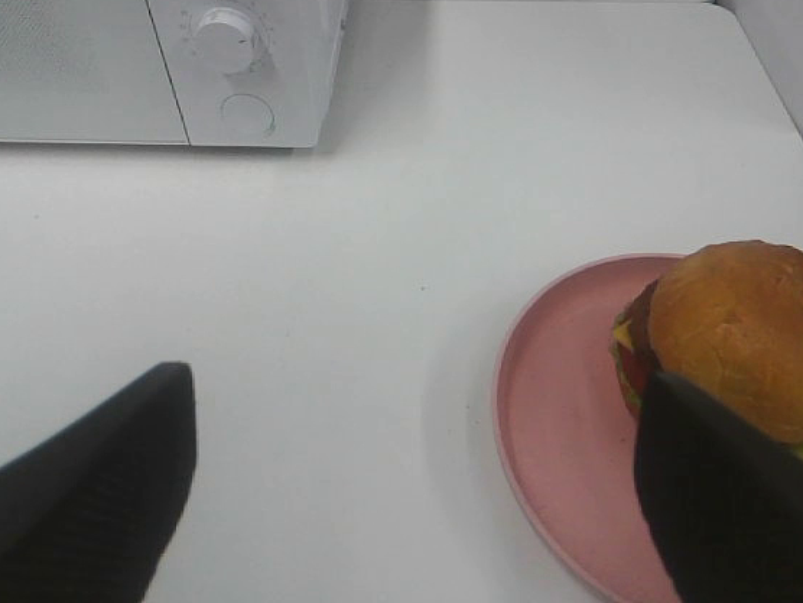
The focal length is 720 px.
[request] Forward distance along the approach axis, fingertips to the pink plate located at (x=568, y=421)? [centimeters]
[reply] 20.5
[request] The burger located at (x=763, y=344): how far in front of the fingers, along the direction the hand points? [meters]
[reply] 0.161
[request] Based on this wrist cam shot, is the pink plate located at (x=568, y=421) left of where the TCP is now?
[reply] no
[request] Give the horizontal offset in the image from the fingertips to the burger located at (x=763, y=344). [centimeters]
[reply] right 14.4
